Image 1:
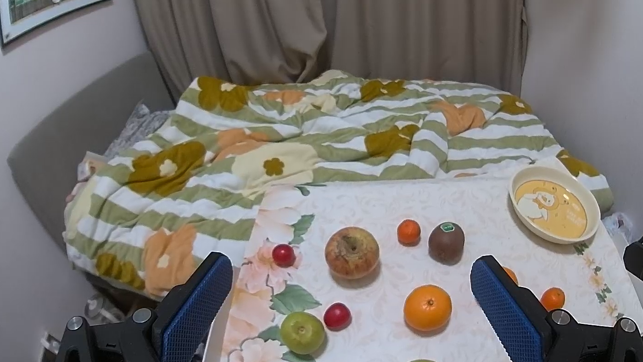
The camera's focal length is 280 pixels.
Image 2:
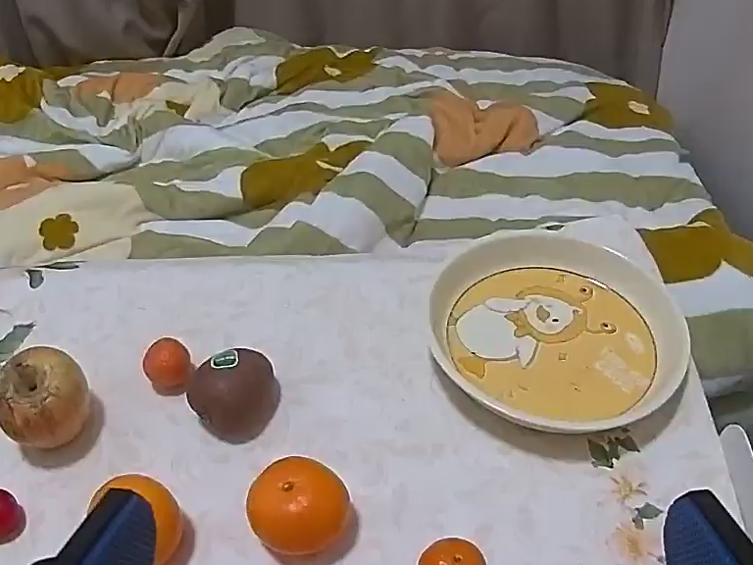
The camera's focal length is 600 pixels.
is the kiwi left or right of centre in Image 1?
right

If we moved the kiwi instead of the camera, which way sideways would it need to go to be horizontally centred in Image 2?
right

